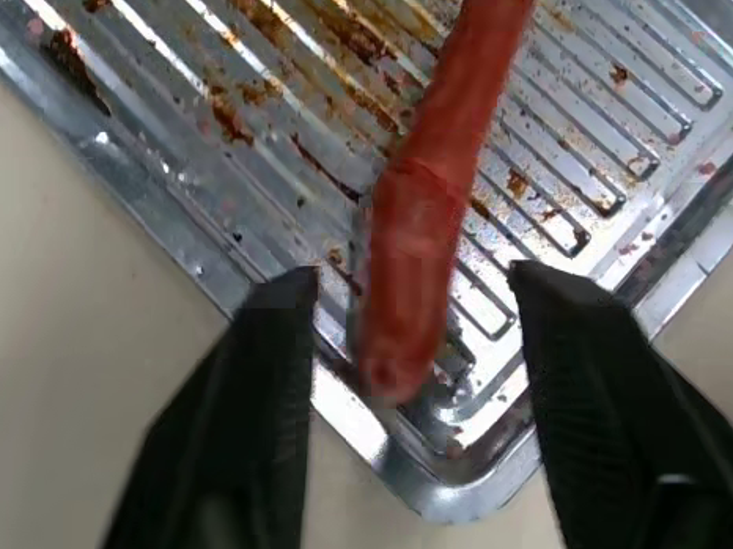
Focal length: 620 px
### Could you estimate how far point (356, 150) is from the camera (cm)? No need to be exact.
The camera is 15 cm from point (356, 150).

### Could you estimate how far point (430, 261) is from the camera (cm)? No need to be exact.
The camera is 13 cm from point (430, 261).

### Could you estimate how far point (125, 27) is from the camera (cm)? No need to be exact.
The camera is 15 cm from point (125, 27).

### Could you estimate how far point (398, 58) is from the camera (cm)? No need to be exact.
The camera is 15 cm from point (398, 58).

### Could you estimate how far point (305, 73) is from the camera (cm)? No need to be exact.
The camera is 15 cm from point (305, 73).

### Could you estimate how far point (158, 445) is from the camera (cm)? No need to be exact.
The camera is 7 cm from point (158, 445).

